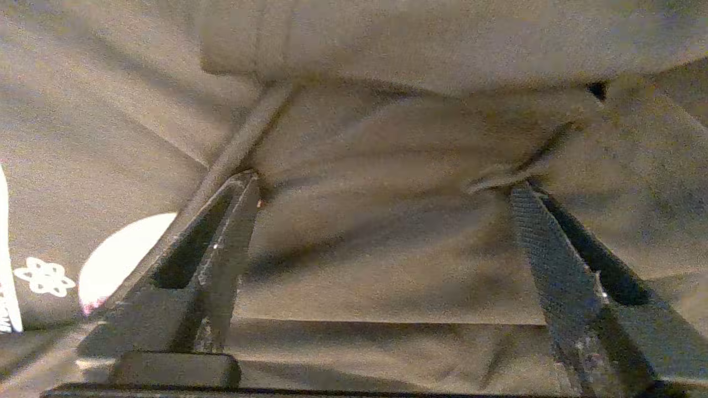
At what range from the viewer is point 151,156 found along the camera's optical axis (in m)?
0.119

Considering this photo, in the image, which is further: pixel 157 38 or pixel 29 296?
pixel 29 296

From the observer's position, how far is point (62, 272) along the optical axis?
13.9 cm

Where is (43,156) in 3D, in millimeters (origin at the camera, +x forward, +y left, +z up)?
(118, 103, 15)

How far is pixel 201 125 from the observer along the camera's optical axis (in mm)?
111

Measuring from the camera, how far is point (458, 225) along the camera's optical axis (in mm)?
115

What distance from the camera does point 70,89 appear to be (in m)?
0.110

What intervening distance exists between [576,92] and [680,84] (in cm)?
3.0

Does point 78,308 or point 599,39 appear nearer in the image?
point 599,39

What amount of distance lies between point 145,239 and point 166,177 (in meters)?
0.028

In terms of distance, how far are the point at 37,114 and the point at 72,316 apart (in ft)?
0.274

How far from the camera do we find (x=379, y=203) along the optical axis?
117 millimetres

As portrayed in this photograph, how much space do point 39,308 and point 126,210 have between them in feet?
0.211

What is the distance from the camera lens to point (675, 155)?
0.106 meters

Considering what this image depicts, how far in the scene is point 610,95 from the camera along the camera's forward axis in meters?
0.101

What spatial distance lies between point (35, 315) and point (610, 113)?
224 millimetres

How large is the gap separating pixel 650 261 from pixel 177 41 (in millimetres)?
157

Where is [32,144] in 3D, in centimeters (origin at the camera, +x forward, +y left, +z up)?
(11.6, 10.5, 1.8)

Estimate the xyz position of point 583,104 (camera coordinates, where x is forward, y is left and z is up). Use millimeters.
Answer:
(100, -64, 27)

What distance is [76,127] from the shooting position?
4.53 inches
